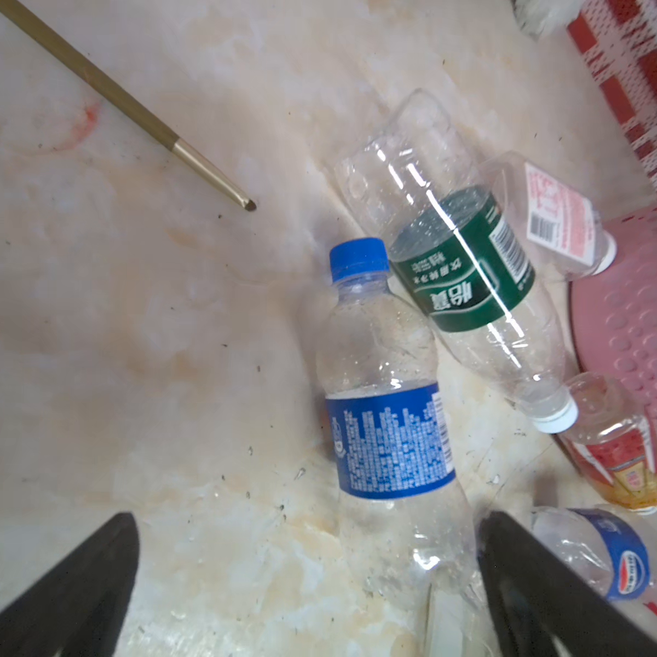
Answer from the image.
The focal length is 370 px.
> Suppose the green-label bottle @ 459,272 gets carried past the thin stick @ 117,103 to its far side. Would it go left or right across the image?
left
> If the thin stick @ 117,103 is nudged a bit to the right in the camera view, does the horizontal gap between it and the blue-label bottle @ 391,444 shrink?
yes
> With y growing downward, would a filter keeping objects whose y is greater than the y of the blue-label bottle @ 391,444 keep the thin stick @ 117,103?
no
